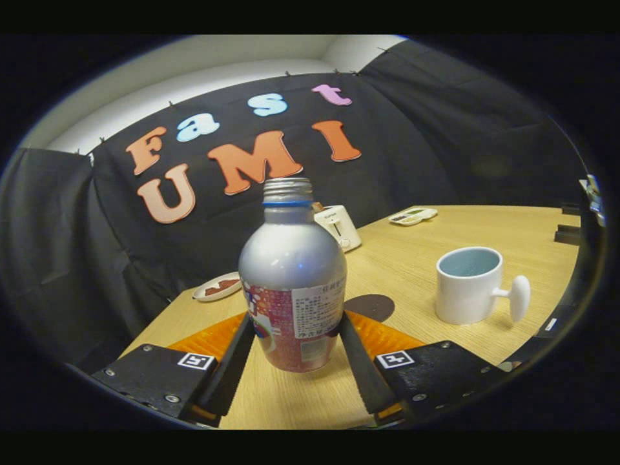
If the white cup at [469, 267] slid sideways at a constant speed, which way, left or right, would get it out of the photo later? left
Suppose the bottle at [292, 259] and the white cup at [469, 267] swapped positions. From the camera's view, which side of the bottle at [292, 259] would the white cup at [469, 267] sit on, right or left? left
